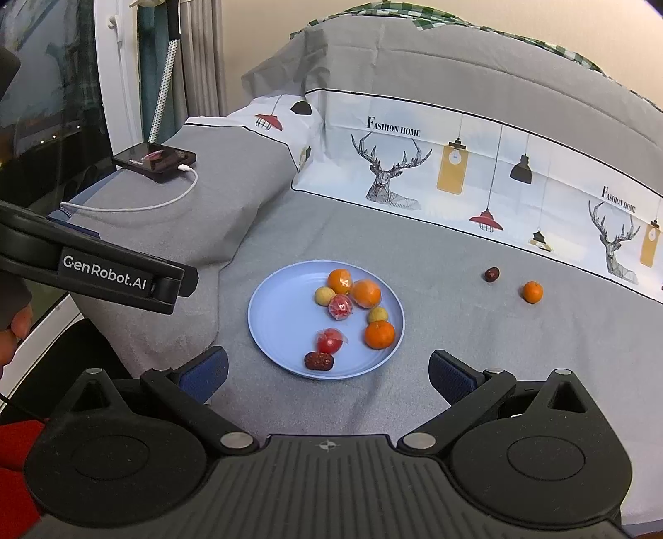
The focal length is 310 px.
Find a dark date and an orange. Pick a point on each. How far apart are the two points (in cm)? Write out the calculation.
Dark date: at (314, 360), depth ≈ 34.1 cm
Orange: at (381, 333), depth ≈ 36.7 cm
Difference across the image ≈ 8.3 cm
Depth difference = 36.7 - 34.1 = 2.6 cm
Distance = √(difference across the image² + depth difference²) = √(8.3² + 2.6²) = 8.7 cm
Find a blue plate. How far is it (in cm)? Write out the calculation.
Position in the image: (286, 319)
Opposite edges: (248, 320), (404, 320)
Apparent span = 404 - 248 = 156 px
Actual span ≈ 19.8 cm
Distance from the camera = focal length · actual span / apparent span = 310 · 19.8 / 156 = 39.3 cm
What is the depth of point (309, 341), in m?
0.381
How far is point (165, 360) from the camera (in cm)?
29.6
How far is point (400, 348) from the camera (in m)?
0.383
